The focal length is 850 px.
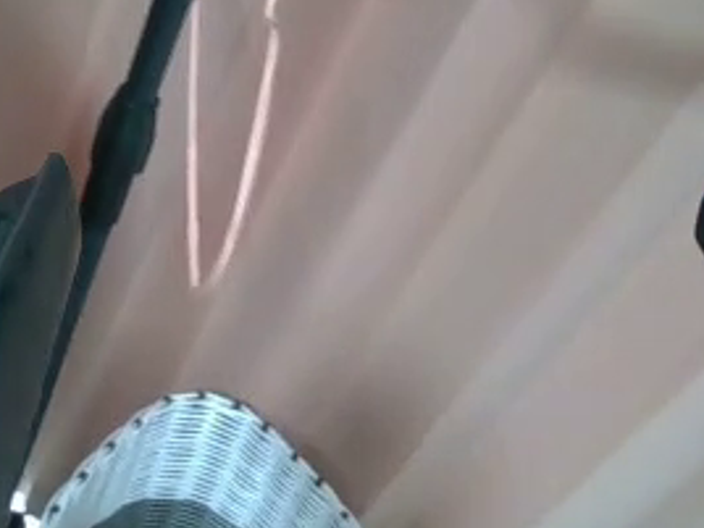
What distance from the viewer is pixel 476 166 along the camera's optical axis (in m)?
0.77

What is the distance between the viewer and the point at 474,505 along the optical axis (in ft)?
3.53

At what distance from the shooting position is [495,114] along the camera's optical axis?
28.70 inches

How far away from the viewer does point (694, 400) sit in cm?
89.2

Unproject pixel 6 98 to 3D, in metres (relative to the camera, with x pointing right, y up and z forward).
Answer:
(-0.288, 0.138, 0.701)

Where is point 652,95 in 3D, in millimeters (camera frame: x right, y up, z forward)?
(250, 140, 707)

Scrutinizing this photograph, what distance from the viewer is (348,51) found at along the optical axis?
69.1 centimetres

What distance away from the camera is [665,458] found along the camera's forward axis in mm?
956

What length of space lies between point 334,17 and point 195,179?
0.696 ft

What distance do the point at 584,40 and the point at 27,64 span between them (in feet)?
1.47

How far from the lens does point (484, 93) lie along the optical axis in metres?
0.71

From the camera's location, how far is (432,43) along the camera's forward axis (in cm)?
68.5

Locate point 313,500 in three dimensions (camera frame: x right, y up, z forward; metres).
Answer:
(-0.035, -0.222, 0.809)

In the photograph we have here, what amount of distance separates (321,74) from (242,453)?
15.08 inches

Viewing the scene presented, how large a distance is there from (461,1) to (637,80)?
16.4 cm

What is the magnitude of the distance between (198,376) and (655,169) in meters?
0.54

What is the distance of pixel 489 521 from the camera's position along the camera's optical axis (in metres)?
1.09
